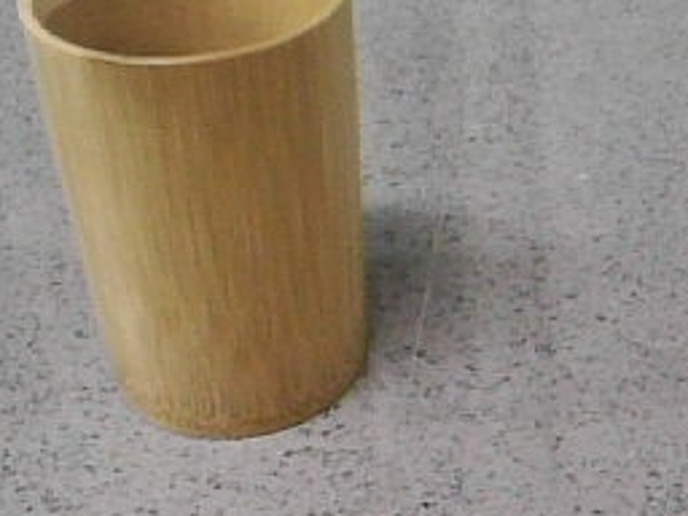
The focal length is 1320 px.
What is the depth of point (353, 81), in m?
0.352
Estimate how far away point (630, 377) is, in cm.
41.4
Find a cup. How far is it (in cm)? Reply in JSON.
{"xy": [189, 36], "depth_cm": 37.9}
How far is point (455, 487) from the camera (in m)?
0.377
